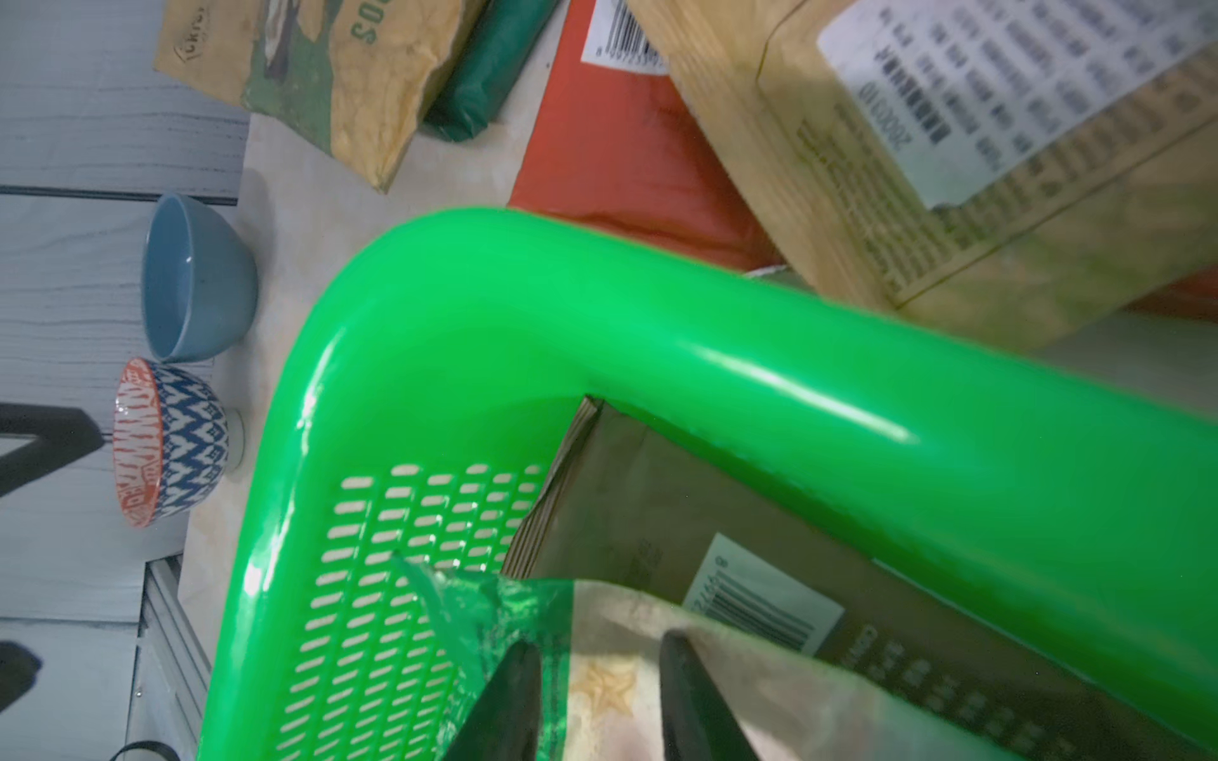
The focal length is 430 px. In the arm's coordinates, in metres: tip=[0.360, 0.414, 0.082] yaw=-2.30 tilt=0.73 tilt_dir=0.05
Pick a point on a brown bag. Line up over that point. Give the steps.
Brown bag: pixel (660, 502)
Spot straight below the gripper: (603, 649)
Gap right in the image ≈ 0.005 m
Gap up in the image ≈ 0.027 m
Image right, in the arm's axes = (cos(yaw), sin(yaw)) = (cos(-2.30), sin(-2.30)) = (-0.666, -0.746)
Image up, in the arm's axes = (-sin(yaw), cos(yaw)) = (0.746, -0.666)
Move = gap right × image right + gap up × image up = 0.005 × (-0.666, -0.746) + 0.027 × (0.746, -0.666) = (0.017, -0.022) m
Goal = tip + move = (0.360, 0.414) + (0.017, -0.022) = (0.377, 0.392) m
Length of the move = √(0.017² + (-0.022)²) = 0.028 m
Lined up already (within 0.02 m)? 0.028 ≥ 0.02, so no
